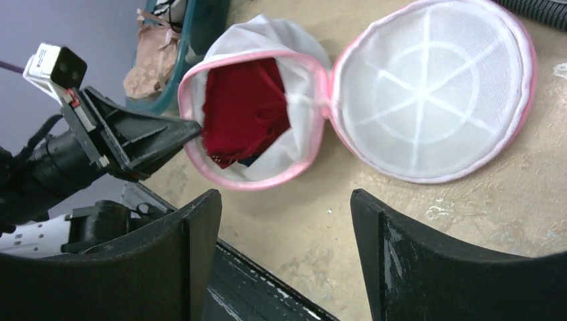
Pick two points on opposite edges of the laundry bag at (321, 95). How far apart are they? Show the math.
Physical span ~ 31.5 cm
Opposite edges: (178, 101), (534, 87)
Apparent span = sqrt((534 - 178)**2 + (101 - 87)**2) = 356 px
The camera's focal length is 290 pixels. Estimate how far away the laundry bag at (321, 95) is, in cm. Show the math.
Depth = focal length * physical span / apparent span = 290 * 31.5 / 356 = 25.7 cm
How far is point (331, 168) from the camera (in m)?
0.32
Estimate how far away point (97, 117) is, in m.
0.28
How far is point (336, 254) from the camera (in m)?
0.30
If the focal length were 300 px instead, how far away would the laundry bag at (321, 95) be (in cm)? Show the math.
Depth = focal length * physical span / apparent span = 300 * 31.5 / 356 = 26.5 cm
